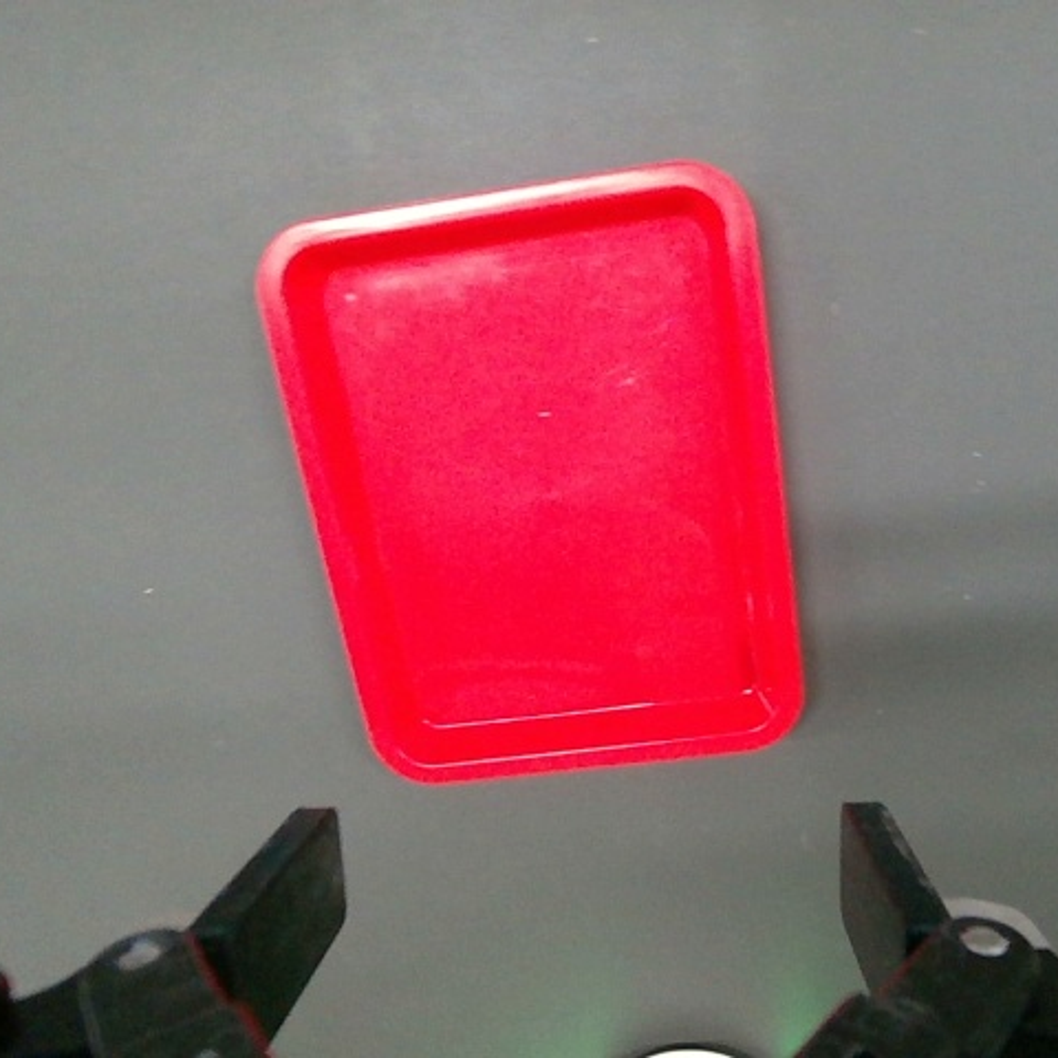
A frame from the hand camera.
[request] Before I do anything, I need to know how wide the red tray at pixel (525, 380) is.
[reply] Roughly 0.264 metres.
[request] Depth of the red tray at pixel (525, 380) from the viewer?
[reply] Roughly 0.484 metres.
